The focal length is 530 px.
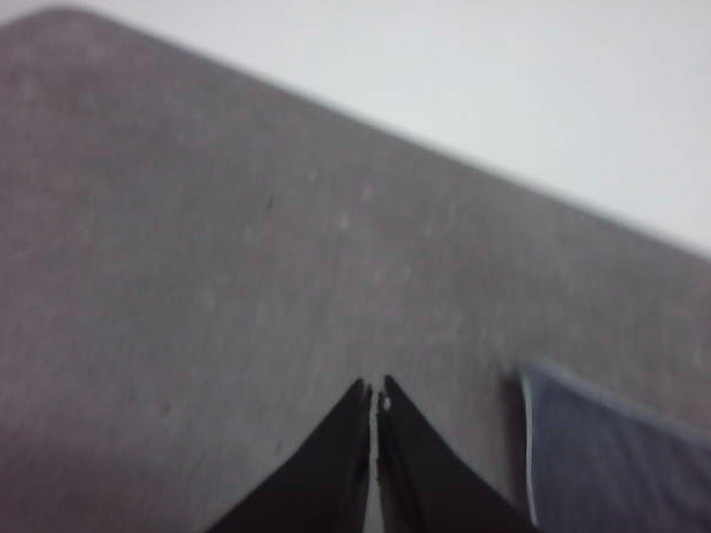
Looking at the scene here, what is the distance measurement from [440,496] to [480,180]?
2.327 feet

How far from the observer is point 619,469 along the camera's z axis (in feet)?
1.41

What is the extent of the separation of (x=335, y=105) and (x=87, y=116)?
33.0 cm

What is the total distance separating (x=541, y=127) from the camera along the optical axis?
73.3 cm

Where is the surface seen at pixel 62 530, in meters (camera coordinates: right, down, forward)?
(-0.146, 0.132, 0.268)

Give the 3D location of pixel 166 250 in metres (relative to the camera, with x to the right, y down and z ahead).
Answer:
(-0.152, -0.013, 0.432)

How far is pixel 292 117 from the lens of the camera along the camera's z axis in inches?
26.76

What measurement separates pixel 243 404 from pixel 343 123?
0.47 meters

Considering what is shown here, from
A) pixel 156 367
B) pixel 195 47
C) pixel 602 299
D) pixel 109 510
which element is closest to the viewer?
pixel 109 510

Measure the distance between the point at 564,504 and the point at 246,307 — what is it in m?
0.28

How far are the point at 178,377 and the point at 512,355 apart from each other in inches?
11.68

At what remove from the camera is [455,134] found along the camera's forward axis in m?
0.75

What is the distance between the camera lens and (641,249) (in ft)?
2.52

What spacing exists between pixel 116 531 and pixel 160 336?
13.0cm

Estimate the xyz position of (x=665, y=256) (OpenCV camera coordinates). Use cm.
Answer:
(46.4, -1.6, 78.2)

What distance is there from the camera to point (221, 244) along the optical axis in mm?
459

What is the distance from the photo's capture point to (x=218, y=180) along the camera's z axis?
524mm

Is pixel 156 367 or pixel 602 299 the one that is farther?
pixel 602 299

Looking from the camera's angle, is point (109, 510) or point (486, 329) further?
point (486, 329)

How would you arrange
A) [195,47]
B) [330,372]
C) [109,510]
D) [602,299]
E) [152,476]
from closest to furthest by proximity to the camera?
1. [109,510]
2. [152,476]
3. [330,372]
4. [602,299]
5. [195,47]

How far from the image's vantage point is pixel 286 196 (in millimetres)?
547

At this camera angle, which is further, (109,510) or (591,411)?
(591,411)

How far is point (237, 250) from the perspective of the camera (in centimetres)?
46.2
